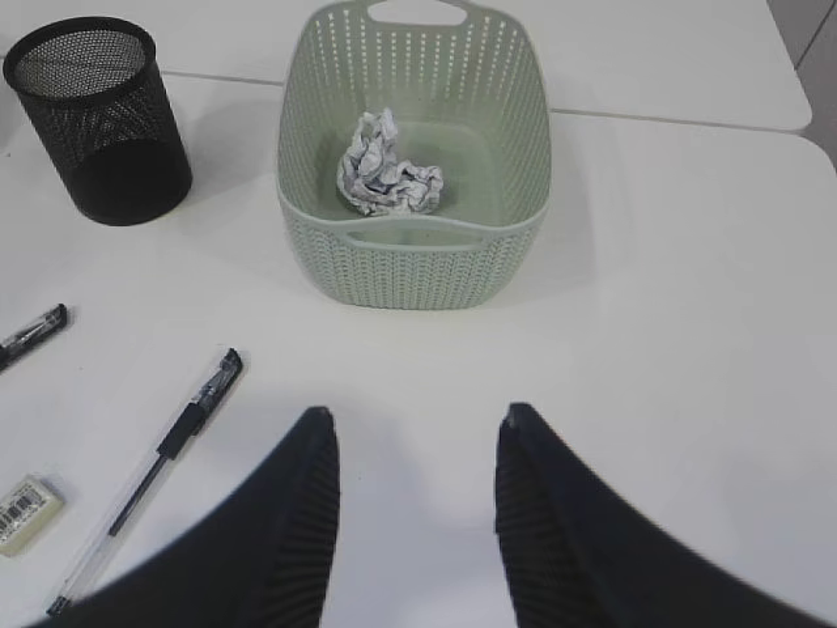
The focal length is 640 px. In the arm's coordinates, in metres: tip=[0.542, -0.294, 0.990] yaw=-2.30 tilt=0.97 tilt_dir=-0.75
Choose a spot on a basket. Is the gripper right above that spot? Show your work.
Basket: pixel (419, 250)
Going straight down, the gripper lands at: (391, 579)
Gap right in the picture ≈ 0.012 m
Gap up in the picture ≈ 0.146 m
Picture right, in the arm's axes = (cos(yaw), sin(yaw)) = (cos(-2.30), sin(-2.30)) = (-0.666, -0.746)
Picture up, in the arm's axes = (-sin(yaw), cos(yaw)) = (0.746, -0.666)
Move = gap right × picture right + gap up × picture up = 0.012 × (-0.666, -0.746) + 0.146 × (0.746, -0.666) = (0.101, -0.106) m
New position = tip + move = (0.542, -0.294) + (0.101, -0.106) = (0.643, -0.400) m
Distance to move = √(0.101² + (-0.106)²) = 0.146 m
Lined up (within 0.02 m)? 0.146 ≥ 0.02, so no
